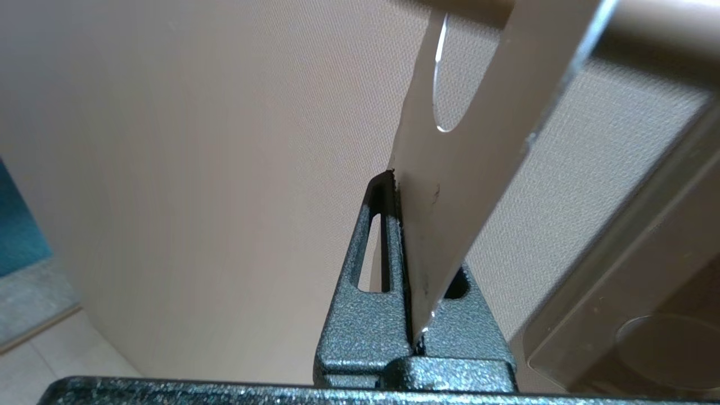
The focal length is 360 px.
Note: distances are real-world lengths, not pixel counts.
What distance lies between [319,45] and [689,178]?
15.2 centimetres

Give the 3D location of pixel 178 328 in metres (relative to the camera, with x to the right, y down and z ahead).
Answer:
(-0.261, 0.175, 0.520)

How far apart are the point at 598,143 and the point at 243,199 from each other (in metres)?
0.225

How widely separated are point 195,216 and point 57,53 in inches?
8.13

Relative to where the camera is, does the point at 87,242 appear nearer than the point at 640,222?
No

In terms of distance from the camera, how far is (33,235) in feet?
4.009

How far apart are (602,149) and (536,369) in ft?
0.387

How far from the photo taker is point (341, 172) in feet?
0.665

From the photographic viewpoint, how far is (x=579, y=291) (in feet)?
0.492

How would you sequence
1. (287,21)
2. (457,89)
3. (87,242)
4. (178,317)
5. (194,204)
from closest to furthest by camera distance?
1. (457,89)
2. (287,21)
3. (194,204)
4. (178,317)
5. (87,242)

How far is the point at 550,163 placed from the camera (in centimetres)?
13.8

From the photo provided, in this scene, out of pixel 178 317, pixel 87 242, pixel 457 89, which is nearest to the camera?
pixel 457 89

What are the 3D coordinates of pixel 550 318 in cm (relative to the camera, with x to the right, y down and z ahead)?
(8.7, 5.1, 16.5)

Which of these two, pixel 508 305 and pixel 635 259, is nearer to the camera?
pixel 635 259

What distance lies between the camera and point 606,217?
0.135 m

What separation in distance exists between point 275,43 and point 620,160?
0.163 meters

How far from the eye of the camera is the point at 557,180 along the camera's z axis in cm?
13.9

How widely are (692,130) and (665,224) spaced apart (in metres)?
0.031

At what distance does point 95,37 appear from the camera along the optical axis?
288 millimetres

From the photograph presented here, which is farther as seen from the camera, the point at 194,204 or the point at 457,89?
the point at 194,204

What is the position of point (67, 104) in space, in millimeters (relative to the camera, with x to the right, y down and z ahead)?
(-313, -108, 385)

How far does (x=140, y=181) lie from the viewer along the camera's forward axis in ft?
1.197

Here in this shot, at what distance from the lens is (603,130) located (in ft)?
0.405
